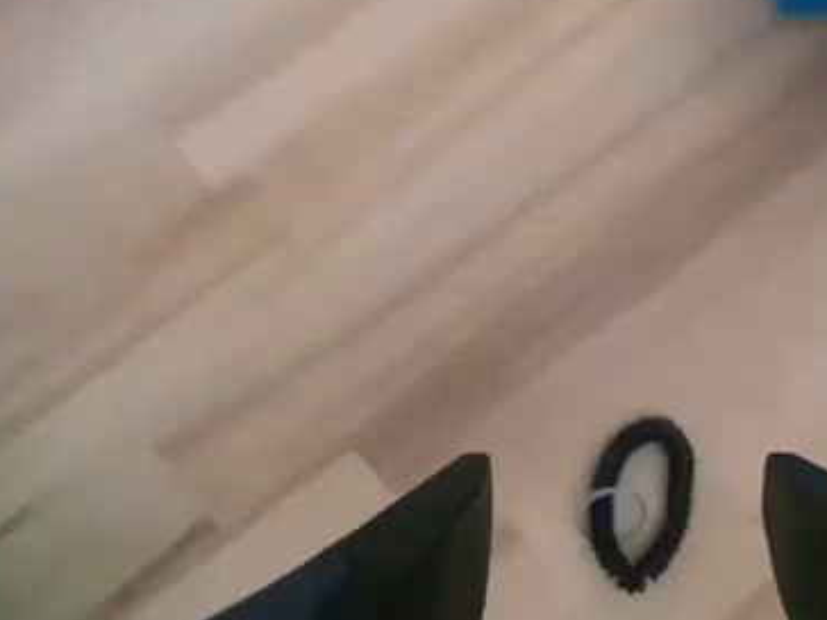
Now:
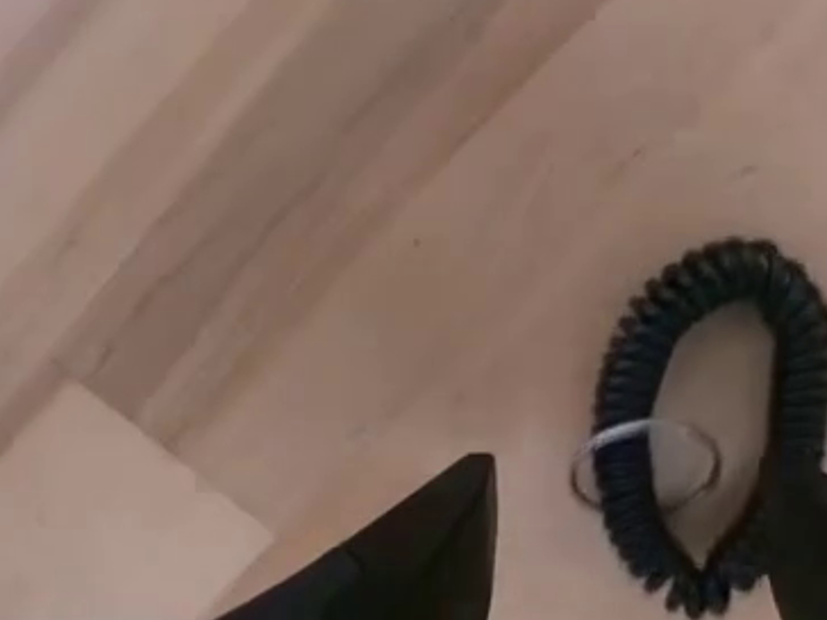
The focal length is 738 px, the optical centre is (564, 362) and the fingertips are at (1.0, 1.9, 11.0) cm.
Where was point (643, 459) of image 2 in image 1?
[610, 508]
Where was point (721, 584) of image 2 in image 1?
[641, 576]
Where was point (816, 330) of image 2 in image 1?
[687, 457]
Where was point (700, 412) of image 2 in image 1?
[636, 491]
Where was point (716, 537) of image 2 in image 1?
[642, 551]
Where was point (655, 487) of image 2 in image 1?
[614, 523]
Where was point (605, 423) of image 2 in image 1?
[595, 490]
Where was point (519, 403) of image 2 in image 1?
[551, 483]
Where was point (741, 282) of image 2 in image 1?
[655, 434]
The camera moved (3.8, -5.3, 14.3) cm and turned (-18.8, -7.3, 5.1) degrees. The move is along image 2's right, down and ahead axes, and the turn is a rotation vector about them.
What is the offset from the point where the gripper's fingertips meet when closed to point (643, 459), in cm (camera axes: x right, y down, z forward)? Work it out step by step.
In image 1: (610, 508)
Lens distortion: small
Without the rotation = (610, 508) rotated by (18.8, 7.3, -5.1) degrees = (708, 255)
Shift in y = 255 − 459 = -204 px
Pixels from centre = 255 − 362 = -107 px
Depth = (focal length × move down − pixels from centre × move ahead) / shift = (738 × (-5.3) − (-107) × 14.3) / (-204) = (-3911.4 − (-1530.1)) / (-204) = -2381.3 / (-204) = 11.7 cm
Right of the camera = (x − centre x) × depth / focal length = (643 − 564) × 11.7 / 738 = 1.3 cm
Down from the camera = (y − centre y) × depth / focal length = (459 − 362) × 11.7 / 738 = 1.5 cm
Offset = (right, down, depth) − fingertips = (1.3, 1.5, 11.7) − (1.0, 1.9, 11.0) = (0.3, -0.4, 0.7) cm
Between the fingers? maybe
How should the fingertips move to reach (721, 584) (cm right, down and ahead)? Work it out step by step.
In image 1: (641, 576)
Lens distortion: small
Without the rotation = (641, 576) rotated by (18.8, 7.3, -5.1) degrees = (742, 318)
Shift in y = 318 − 584 = -266 px
Pixels from centre = 318 − 362 = -44 px
Depth = (focal length × move down − pixels from centre × move ahead) / shift = (738 × (-5.3) − (-44) × 14.3) / (-266) = (-3911.4 − (-629.2)) / (-266) = -3282.2 / (-266) = 12.3 cm
Right of the camera = (x − centre x) × depth / focal length = (721 − 564) × 12.3 / 738 = 2.6 cm
Down from the camera = (y − centre y) × depth / focal length = (584 − 362) × 12.3 / 738 = 3.7 cm
Offset = (right, down, depth) − fingertips = (2.6, 3.7, 12.3) − (1.0, 1.9, 11.0) = (1.6, 1.8, 1.3) cm
Between the fingers? no
